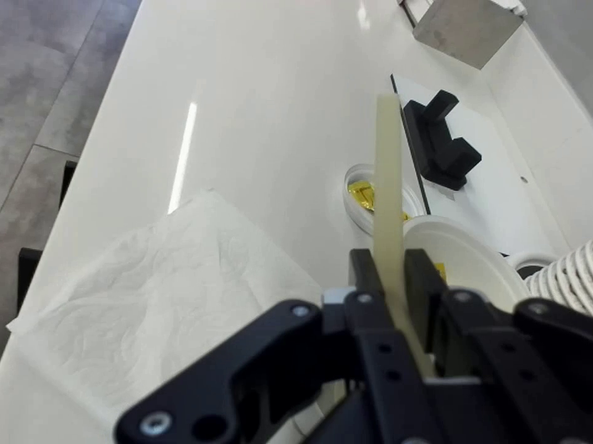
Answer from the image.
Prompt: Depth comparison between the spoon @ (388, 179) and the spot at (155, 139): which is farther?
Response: The spot at (155, 139).

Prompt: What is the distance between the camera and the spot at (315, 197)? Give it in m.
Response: 0.419 metres.

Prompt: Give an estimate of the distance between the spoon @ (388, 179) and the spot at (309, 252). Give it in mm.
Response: 205 millimetres.

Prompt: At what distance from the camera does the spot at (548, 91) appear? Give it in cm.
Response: 69.9 centimetres.

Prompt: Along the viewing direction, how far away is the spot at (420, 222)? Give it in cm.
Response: 37.4 centimetres.

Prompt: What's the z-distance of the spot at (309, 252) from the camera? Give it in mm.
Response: 374 millimetres.

